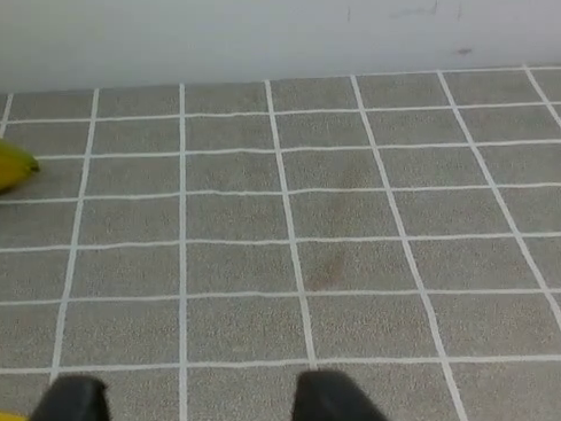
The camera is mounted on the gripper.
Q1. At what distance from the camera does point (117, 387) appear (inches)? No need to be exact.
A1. Estimated at 15 in.

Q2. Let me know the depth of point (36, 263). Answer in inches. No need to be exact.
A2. 17 in from the camera.

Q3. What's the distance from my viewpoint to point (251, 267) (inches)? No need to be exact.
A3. Estimated at 17 in.

